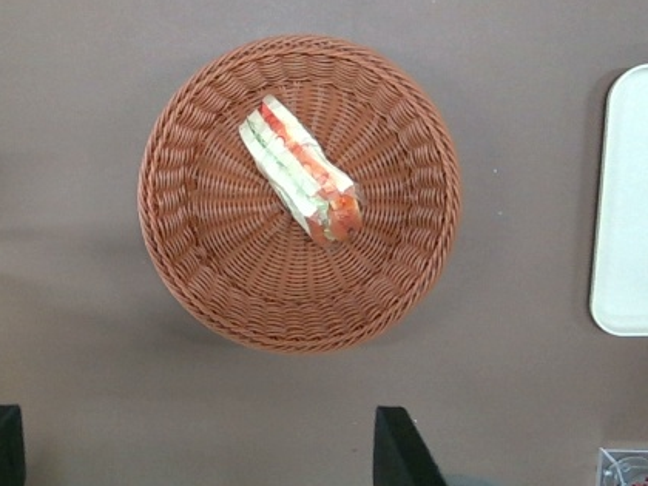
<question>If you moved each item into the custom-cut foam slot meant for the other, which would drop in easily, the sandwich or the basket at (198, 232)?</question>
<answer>the sandwich</answer>
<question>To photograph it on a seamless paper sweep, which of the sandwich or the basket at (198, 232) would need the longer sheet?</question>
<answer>the basket</answer>
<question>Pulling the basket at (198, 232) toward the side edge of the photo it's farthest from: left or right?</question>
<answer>right</answer>
